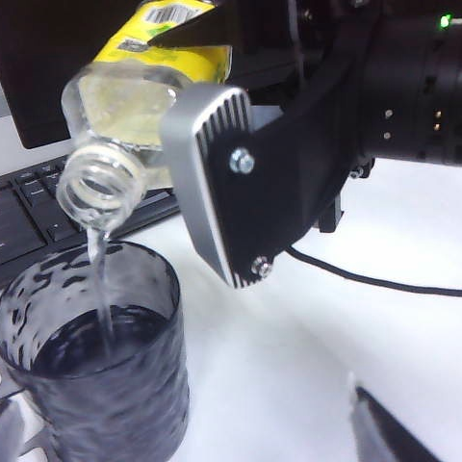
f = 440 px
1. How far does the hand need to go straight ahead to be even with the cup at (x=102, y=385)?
About 5 cm.
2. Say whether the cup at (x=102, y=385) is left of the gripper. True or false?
True.
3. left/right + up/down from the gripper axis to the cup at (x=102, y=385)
4 cm left; 5 cm down.
